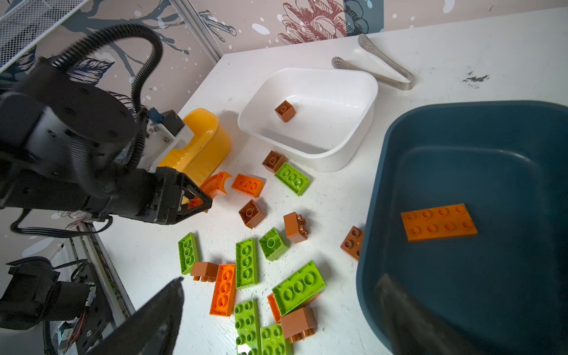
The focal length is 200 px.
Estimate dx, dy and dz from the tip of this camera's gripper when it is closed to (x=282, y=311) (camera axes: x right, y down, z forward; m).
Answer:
(0.000, 0.104, 0.144)

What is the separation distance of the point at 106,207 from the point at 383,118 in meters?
0.397

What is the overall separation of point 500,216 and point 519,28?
0.302 m

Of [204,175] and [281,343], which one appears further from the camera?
[204,175]

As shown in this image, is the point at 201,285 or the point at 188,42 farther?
the point at 188,42

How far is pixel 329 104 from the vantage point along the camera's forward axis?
0.400 metres

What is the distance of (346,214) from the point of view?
287 millimetres

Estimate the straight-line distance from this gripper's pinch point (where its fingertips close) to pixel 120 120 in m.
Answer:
0.189

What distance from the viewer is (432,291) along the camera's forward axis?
0.681 feet

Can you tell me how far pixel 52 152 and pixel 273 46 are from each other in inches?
24.82

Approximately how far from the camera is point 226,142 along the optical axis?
453mm

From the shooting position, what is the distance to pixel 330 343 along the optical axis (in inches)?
8.87

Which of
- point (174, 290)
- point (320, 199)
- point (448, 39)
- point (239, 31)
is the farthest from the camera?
point (239, 31)

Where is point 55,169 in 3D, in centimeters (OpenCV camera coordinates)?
(-18.2, -0.3, 15.9)

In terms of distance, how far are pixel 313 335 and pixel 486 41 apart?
0.484 m

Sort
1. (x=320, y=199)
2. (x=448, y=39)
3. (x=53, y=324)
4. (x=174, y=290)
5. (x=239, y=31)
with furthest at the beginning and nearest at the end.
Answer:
(x=239, y=31), (x=53, y=324), (x=448, y=39), (x=320, y=199), (x=174, y=290)

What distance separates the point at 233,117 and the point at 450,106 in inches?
18.05

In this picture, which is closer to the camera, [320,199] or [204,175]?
[320,199]

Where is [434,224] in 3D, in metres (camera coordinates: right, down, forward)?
(0.171, 0.054, 0.225)

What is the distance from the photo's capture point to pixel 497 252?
201mm

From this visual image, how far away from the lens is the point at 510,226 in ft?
0.673

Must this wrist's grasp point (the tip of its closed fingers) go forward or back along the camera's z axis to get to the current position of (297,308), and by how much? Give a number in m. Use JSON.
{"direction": "forward", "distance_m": 0.149}

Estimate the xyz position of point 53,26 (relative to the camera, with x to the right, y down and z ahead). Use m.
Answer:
(-0.552, -0.331, 0.480)

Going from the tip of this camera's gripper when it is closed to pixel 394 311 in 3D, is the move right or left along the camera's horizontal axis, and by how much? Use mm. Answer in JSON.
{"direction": "right", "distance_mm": 46}

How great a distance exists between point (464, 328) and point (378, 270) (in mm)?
80

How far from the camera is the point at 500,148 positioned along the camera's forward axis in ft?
0.772

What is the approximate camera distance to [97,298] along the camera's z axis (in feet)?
1.361
